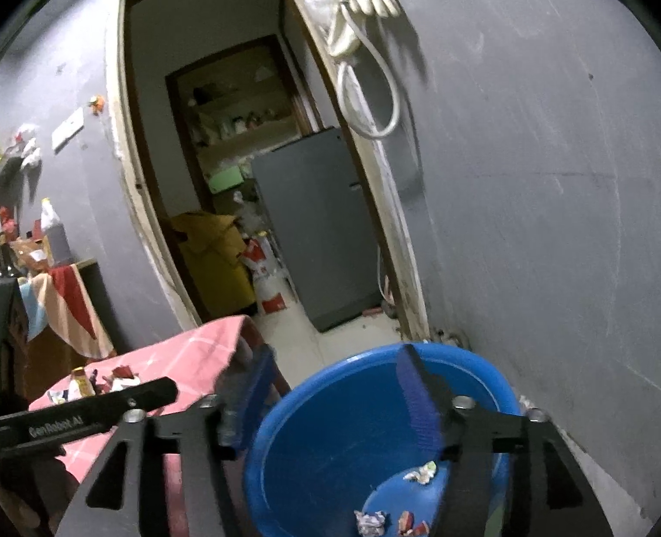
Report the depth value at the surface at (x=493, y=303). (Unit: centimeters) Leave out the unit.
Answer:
60.5
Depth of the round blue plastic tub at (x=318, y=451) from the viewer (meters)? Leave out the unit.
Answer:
0.298
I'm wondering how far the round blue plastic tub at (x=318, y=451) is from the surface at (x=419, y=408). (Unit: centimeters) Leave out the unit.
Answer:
29.3
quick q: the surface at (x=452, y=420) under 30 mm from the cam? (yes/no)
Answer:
no
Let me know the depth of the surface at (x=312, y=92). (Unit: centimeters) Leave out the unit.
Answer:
155.4
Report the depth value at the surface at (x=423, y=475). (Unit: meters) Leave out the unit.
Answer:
0.324
